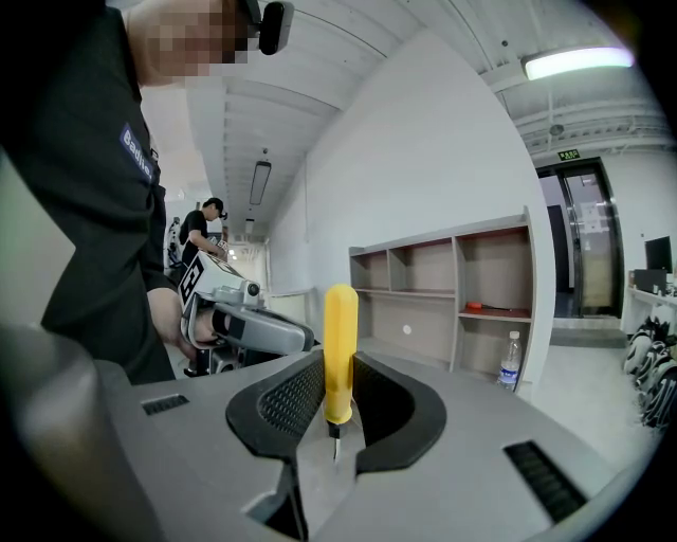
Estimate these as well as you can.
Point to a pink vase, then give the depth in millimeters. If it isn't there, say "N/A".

N/A

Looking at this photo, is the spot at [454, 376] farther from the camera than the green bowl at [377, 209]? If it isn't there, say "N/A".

N/A

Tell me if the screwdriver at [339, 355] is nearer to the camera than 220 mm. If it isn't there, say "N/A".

yes

